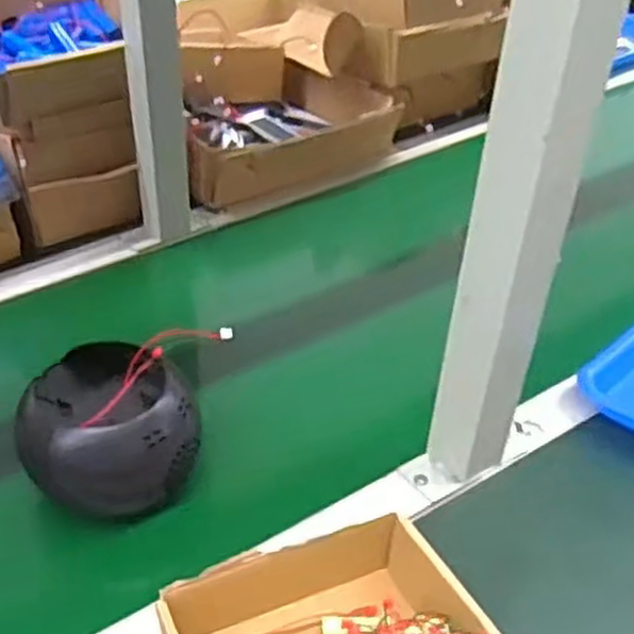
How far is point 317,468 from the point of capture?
1078 mm

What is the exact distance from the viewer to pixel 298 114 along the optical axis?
115.3cm

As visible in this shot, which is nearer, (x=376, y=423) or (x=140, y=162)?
(x=140, y=162)

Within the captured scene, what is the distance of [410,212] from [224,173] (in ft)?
0.99

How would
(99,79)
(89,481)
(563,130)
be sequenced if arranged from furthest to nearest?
1. (99,79)
2. (89,481)
3. (563,130)

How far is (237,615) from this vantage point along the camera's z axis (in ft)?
1.46

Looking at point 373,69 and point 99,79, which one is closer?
point 99,79

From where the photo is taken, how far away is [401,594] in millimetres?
504

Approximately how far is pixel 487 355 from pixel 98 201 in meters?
0.51

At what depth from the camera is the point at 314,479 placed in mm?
1074

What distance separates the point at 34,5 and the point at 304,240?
42.9 cm

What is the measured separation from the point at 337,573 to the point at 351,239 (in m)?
0.67

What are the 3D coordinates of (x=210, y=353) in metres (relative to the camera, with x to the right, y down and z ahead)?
(-0.138, 0.047, 1.002)

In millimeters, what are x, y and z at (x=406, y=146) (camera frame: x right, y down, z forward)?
(112, -219, 1094)

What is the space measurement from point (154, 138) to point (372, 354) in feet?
1.52

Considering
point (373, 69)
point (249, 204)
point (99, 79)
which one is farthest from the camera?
point (373, 69)

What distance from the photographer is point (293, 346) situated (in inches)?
42.29

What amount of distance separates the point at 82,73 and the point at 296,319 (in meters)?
0.42

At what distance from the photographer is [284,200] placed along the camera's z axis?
995 mm

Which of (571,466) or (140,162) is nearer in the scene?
(571,466)

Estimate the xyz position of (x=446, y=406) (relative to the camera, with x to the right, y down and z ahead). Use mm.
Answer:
(91, 66, 580)

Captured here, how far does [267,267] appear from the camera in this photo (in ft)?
3.44

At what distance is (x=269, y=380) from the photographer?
1054 millimetres
